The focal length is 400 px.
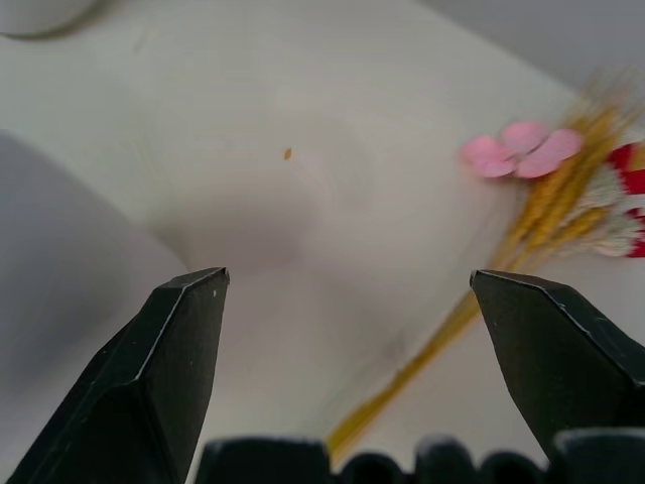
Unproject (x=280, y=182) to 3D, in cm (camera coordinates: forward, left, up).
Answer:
(20.9, 1.9, 3.1)

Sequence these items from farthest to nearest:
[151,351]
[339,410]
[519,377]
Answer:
[339,410], [519,377], [151,351]

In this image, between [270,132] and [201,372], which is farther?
[270,132]

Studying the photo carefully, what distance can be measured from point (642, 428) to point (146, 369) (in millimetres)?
73

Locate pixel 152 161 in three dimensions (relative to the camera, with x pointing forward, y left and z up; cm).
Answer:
(20.5, 8.6, 4.1)

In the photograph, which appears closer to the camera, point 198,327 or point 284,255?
point 198,327

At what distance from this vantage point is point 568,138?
0.717 feet

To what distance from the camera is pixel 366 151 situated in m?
0.218

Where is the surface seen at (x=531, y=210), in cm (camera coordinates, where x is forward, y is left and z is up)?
(21.0, -11.5, 1.7)

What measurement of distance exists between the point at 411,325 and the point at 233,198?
0.110 m

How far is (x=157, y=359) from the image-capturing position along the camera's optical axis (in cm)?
6.1

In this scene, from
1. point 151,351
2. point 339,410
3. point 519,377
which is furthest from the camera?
point 339,410

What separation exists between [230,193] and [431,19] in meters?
0.168

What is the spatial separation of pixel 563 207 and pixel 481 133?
5.9 cm

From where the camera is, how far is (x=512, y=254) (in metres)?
0.204

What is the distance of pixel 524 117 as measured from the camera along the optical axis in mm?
229

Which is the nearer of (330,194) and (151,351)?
(151,351)

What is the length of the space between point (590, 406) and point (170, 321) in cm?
7.0

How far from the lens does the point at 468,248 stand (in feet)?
0.673

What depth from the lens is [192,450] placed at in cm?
7.4

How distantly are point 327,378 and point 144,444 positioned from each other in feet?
0.424

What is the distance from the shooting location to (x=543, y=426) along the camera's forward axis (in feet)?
0.243

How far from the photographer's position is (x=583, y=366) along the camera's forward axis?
6.4cm
